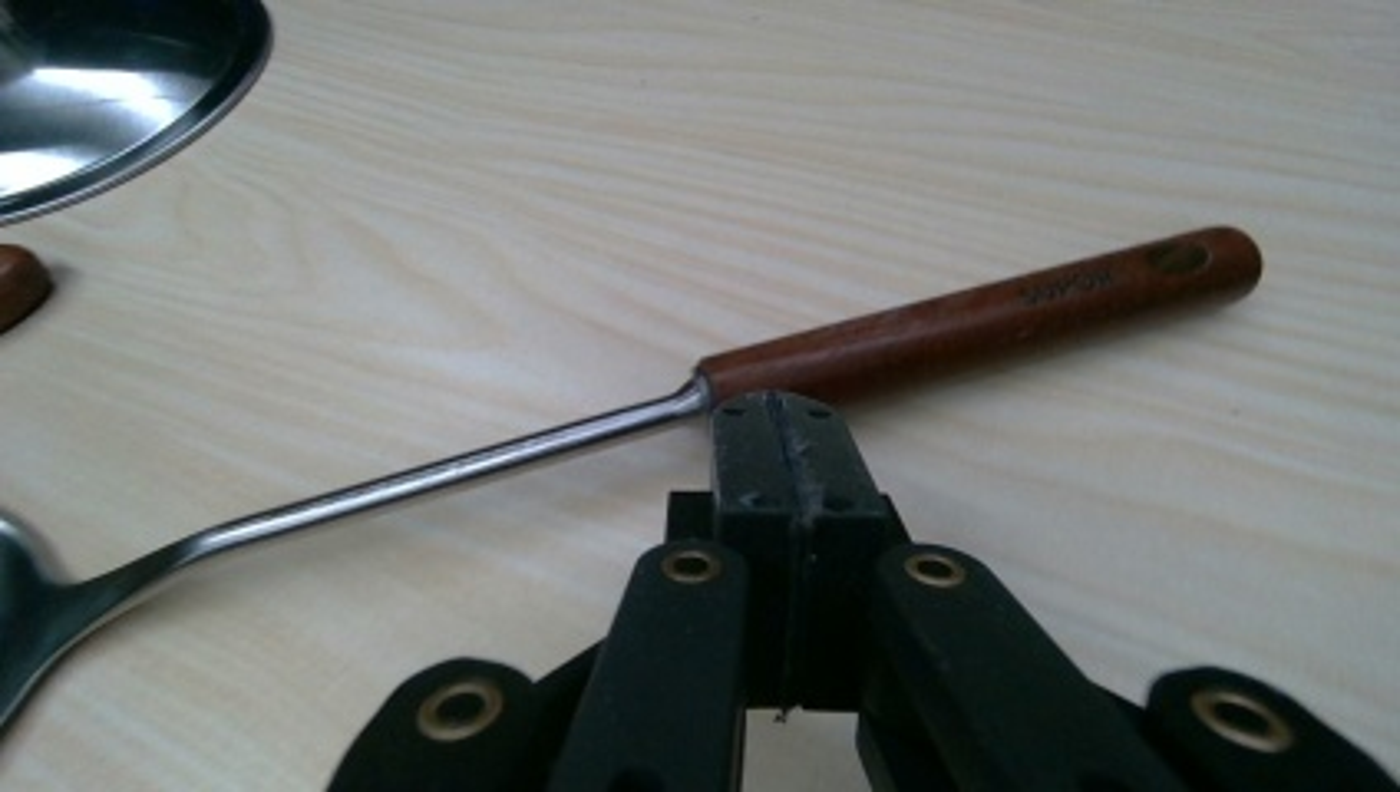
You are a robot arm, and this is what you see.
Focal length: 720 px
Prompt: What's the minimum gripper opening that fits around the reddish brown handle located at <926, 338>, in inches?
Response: About 0.6in across.

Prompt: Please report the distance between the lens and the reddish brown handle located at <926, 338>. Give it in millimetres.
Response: About 144mm from the camera.

